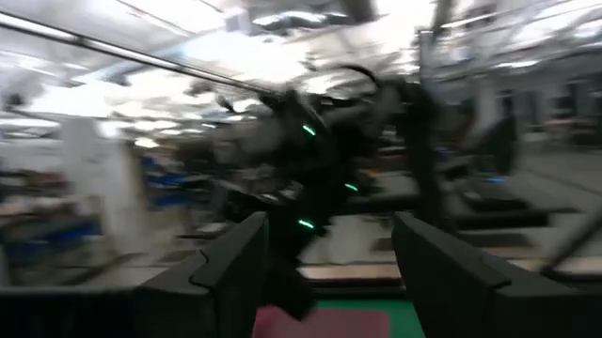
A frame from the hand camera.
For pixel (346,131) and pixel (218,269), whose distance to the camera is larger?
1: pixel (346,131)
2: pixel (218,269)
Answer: 1
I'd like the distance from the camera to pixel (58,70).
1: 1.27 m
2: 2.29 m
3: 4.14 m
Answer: 3
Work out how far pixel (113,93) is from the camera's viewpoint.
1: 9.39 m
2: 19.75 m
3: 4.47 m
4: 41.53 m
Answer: 3
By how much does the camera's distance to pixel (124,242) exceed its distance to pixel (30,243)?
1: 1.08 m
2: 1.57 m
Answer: 2
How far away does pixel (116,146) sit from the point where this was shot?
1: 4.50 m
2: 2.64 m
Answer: 1
